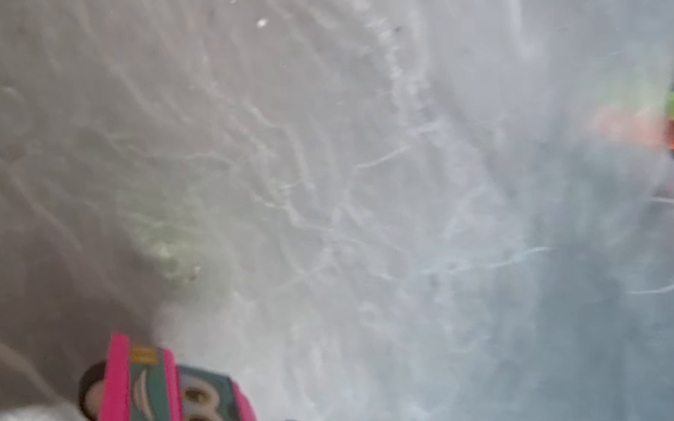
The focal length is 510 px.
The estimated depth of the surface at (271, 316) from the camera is 13.1 centimetres.
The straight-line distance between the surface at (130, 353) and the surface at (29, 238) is 2.7 centimetres.
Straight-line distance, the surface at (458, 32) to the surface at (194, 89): 7.8 centimetres.
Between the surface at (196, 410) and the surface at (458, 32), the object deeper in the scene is the surface at (458, 32).
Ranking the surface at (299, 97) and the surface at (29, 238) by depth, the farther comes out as the surface at (299, 97).
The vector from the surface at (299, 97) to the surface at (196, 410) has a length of 6.6 centimetres.
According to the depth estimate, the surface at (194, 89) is 9.8 centimetres from the camera.
